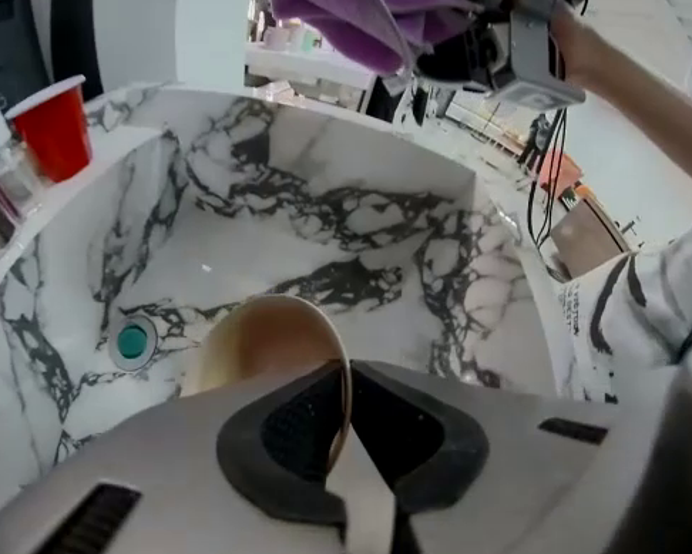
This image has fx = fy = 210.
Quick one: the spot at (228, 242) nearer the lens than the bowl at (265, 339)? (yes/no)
no
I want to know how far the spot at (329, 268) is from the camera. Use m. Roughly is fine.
roughly 0.26 m
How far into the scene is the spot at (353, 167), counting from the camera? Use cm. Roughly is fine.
roughly 18 cm
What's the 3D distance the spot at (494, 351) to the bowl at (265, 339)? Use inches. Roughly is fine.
roughly 5 in
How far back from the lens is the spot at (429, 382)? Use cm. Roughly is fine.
roughly 8 cm
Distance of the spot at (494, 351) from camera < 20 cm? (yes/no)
yes
